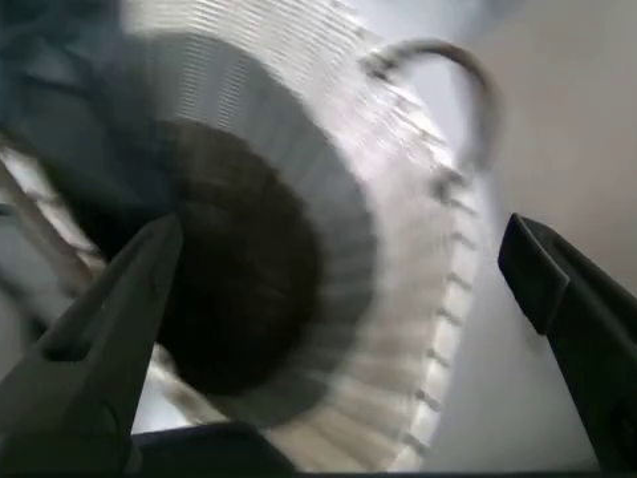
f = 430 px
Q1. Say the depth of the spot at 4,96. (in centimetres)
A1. 23.5 cm

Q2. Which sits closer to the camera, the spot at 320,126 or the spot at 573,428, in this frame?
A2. The spot at 320,126

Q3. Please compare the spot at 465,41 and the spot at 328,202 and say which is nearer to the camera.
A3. The spot at 328,202

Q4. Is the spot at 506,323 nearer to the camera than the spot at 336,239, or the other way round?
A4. The spot at 336,239

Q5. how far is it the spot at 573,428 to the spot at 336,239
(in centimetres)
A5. 74.2 cm

